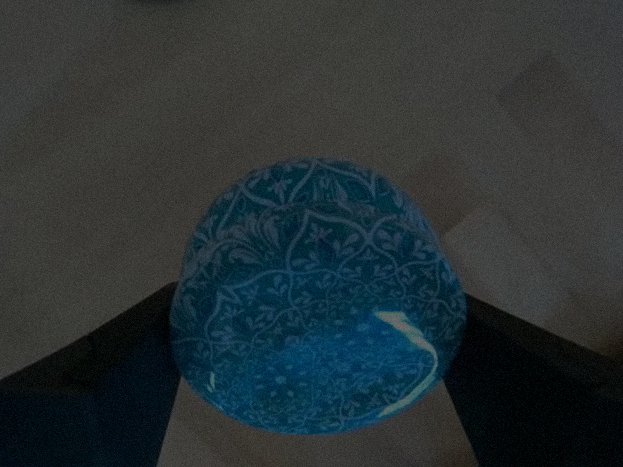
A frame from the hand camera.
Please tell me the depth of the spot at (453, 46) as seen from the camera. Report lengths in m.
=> 0.304 metres, roughly.
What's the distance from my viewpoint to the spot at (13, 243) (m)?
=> It's about 0.162 metres away.
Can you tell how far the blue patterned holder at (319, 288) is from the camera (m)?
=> Its depth is about 0.079 metres.
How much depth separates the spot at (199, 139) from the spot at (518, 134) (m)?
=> I'd say 0.159 metres.
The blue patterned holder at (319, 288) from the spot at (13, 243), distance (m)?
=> I get 0.150 metres.
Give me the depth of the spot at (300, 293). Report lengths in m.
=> The spot at (300, 293) sits about 0.079 metres away.
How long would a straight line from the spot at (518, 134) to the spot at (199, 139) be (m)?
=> Approximately 0.254 metres.
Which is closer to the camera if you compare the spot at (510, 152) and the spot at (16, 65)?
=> I'd say the spot at (16, 65).
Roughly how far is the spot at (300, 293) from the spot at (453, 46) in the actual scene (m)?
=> approx 0.285 metres
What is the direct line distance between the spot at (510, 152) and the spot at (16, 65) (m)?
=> ~0.311 metres
